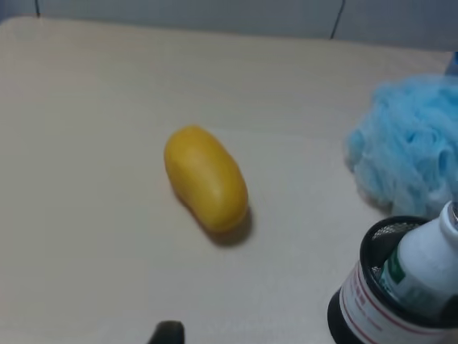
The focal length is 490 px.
Input: Edge to edge, how wide is the yellow fruit? Reply in plain English.
Output: Something like 2.4 inches.
Input: Distance of the bottle at (424, 266) relative to the cup at (390, 312)? Reply in plain English.
Output: I get 1.5 inches.
Input: Which sits closer to the camera, the yellow fruit or the cup, in this frame? Reply in plain English.
Output: It looks like the cup is nearer.
Input: Please, the length of the yellow fruit? Reply in plain English.
Output: Roughly 4.1 inches at its longest.
